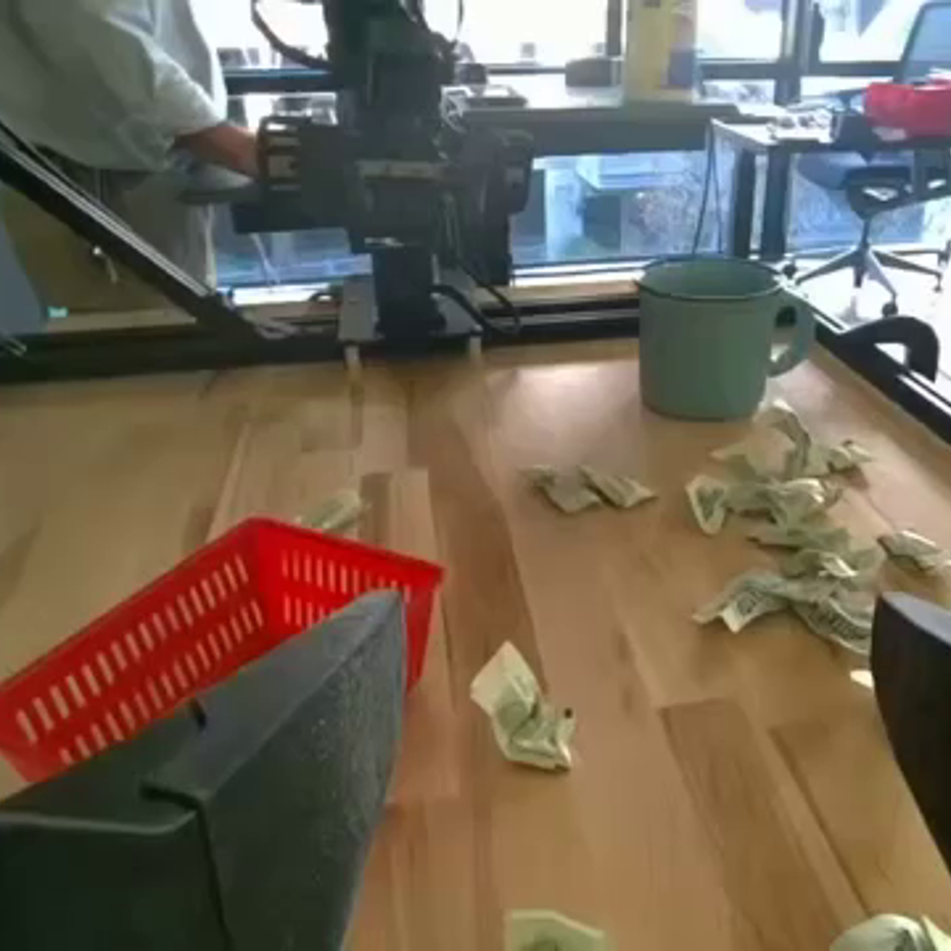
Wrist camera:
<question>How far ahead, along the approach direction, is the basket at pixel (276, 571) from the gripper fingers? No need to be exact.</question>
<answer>11 inches</answer>
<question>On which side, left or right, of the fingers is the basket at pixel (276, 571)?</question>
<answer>left</answer>
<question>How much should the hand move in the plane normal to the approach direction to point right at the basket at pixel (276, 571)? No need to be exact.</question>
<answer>6 inches to the left, 5 inches down</answer>
